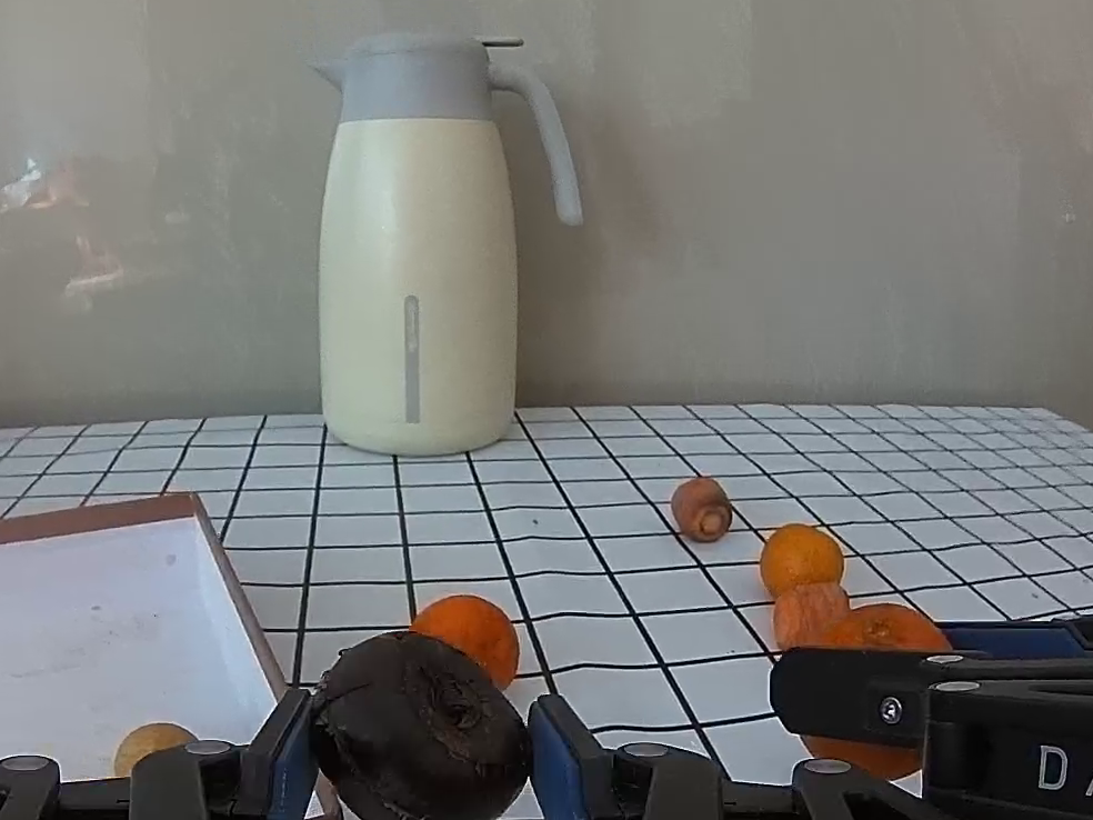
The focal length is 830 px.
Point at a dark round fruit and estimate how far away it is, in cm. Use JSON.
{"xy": [417, 736], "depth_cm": 13.4}
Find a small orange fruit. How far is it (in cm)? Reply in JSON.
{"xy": [479, 626], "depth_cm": 28.0}
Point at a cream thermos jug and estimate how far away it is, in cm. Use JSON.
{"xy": [417, 205], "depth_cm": 48.0}
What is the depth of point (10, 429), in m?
0.603
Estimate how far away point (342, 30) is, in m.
0.555
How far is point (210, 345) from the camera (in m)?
0.637
